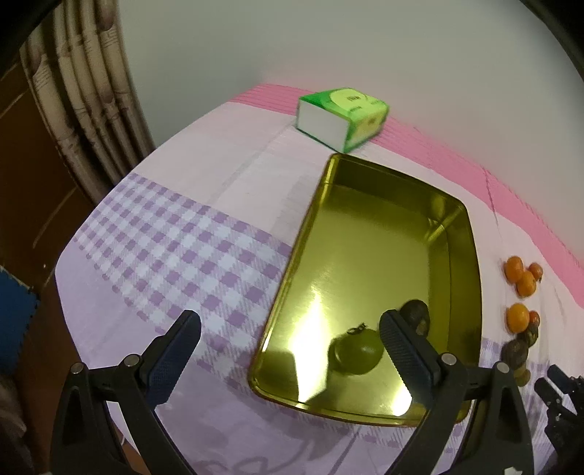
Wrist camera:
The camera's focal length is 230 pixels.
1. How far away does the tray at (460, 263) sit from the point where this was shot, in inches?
7.6in
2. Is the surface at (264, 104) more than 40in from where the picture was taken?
Nope
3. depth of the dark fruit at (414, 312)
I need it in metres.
0.157m
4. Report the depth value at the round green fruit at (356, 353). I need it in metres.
0.141m
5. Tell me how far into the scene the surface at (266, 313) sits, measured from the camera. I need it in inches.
7.2in
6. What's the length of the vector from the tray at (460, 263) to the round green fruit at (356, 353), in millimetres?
158mm
